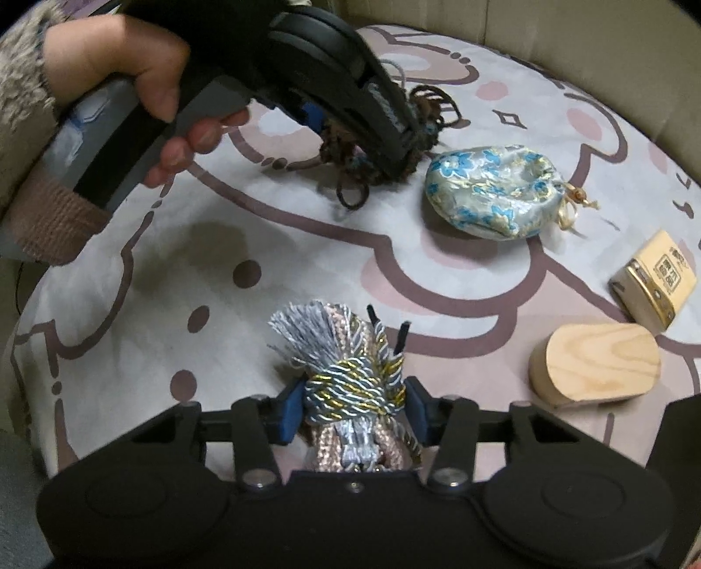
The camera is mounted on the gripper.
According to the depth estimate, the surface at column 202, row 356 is 18.4cm from the camera.
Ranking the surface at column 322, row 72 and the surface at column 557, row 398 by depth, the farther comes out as the surface at column 557, row 398.
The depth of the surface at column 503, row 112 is 25.1cm.
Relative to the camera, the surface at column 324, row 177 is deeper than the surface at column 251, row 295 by 3.5cm.
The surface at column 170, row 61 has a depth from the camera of 7.2cm.
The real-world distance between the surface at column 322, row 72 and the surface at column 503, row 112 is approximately 24.5cm.
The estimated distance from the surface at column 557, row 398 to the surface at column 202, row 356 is 20.5cm.
